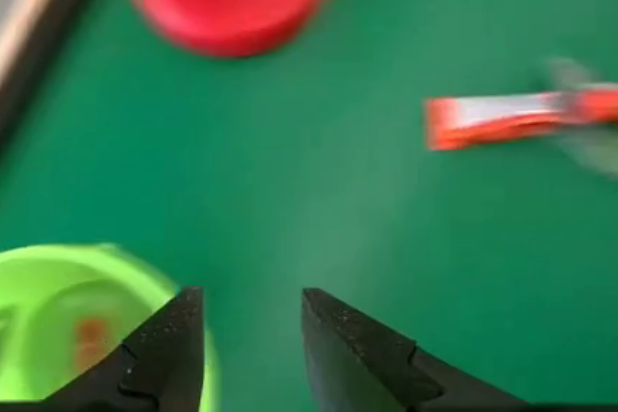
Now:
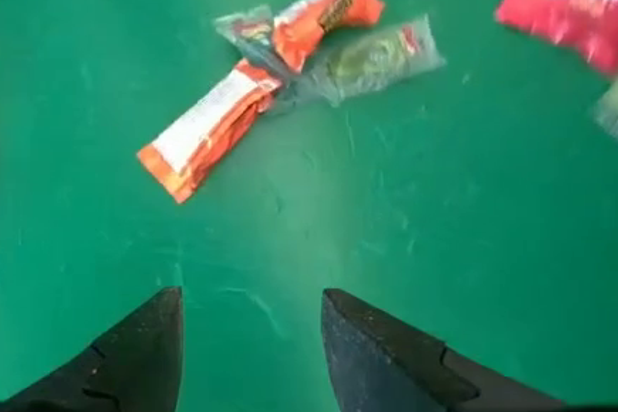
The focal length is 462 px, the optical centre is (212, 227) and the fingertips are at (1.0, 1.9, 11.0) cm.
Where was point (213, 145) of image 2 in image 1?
[492, 130]
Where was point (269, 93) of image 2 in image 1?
[553, 123]
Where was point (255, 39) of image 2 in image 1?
[565, 86]
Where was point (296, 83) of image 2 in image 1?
[571, 131]
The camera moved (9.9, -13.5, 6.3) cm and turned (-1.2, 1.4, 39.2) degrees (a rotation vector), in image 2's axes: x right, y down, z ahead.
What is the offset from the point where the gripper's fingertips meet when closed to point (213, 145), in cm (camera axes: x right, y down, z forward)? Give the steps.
Same point in image 1: (492, 130)
Lens distortion: small
With the camera's turn undone = (492, 130) rotated by (1.2, -1.4, -39.2) degrees = (354, -30)
Shift in y = -30 - 145 = -175 px
Pixels from centre = -30 - 227 = -257 px
Depth = (focal length * move down - pixels from centre * move ahead) / shift = (462 * (-13.5) - (-257) * 6.3) / (-175) = (-6237 - (-1619.1)) / (-175) = -4617.9 / (-175) = 26.4 cm
Right of the camera = (x - centre x) * depth / focal length = (213 - 212) * 26.4 / 462 = 0.1 cm
Down from the camera = (y - centre y) * depth / focal length = (145 - 227) * 26.4 / 462 = -4.7 cm
From the fingertips = (right, down, depth) - fingertips = (0.1, -4.7, 26.4) - (1.0, 1.9, 11.0) = (-0.9, -6.6, 15.4) cm
Between the fingers? no
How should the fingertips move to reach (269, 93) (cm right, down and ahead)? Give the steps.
Same point in image 1: (553, 123)
Lens distortion: small
With the camera's turn undone = (553, 123) rotated by (1.2, -1.4, -39.2) degrees = (396, -73)
Shift in y = -73 - 93 = -166 px
Pixels from centre = -73 - 227 = -300 px
Depth = (focal length * move down - pixels from centre * move ahead) / shift = (462 * (-13.5) - (-300) * 6.3) / (-166) = (-6237 - (-1890)) / (-166) = -4347 / (-166) = 26.2 cm
Right of the camera = (x - centre x) * depth / focal length = (269 - 212) * 26.2 / 462 = 3.2 cm
Down from the camera = (y - centre y) * depth / focal length = (93 - 227) * 26.2 / 462 = -7.6 cm
From the fingertips = (right, down, depth) - fingertips = (3.2, -7.6, 26.2) - (1.0, 1.9, 11.0) = (2.2, -9.5, 15.2) cm
Between the fingers? no
